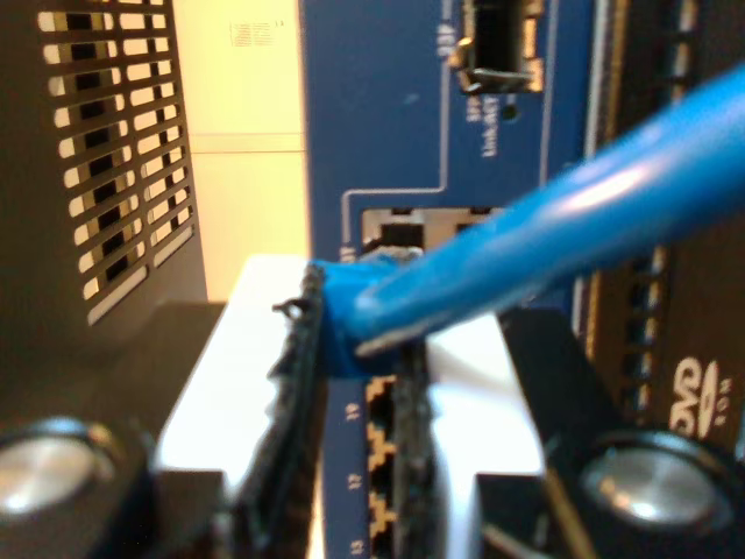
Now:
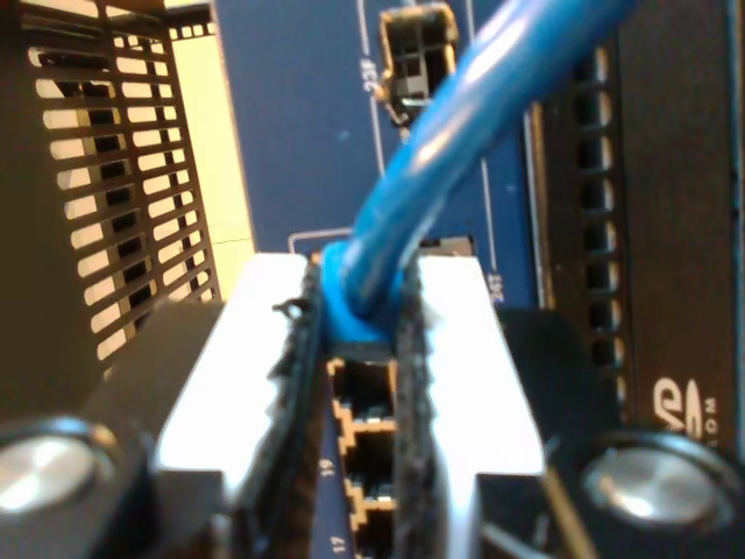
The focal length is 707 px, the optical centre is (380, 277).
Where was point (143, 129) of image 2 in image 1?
[132, 37]
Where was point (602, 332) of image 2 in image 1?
[638, 311]
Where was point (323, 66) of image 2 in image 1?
[399, 27]
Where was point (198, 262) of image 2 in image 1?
[177, 180]
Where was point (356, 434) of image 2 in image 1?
[386, 382]
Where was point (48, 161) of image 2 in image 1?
[39, 64]
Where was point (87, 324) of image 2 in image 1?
[70, 235]
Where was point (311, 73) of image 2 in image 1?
[386, 33]
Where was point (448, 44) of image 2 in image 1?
[529, 18]
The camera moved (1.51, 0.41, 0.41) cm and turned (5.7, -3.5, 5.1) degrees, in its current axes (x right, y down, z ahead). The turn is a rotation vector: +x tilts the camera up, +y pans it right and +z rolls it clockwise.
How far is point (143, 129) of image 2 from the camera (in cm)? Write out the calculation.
Same point in image 1: (132, 37)
Lens distortion: small
Without the rotation = (132, 37) rotated by (-5.7, 3.5, -5.1) degrees = (169, 137)
Parallax in x = 169 - 143 = 26 px
Pixels from centre = 169 - 380 = -211 px
Depth = (focal length * move right - pixels from centre * move ahead) / parallax = (707 * 1.51 - (-211) * 0.41) / 26 = (1067.57 - (-86.51)) / 26 = 1154.08 / 26 = 44.4 cm
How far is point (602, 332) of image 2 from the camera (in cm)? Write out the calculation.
Same point in image 1: (638, 311)
Lens distortion: small
Without the rotation = (638, 311) rotated by (-5.7, 3.5, -5.1) degrees = (696, 358)
Parallax in x = 696 - 602 = 94 px
Pixels from centre = 696 - 380 = 316 px
Depth = (focal length * move right - pixels from centre * move ahead) / parallax = (707 * 1.51 - 316 * 0.41) / 94 = (1067.57 - 129.56) / 94 = 938.01 / 94 = 10.0 cm
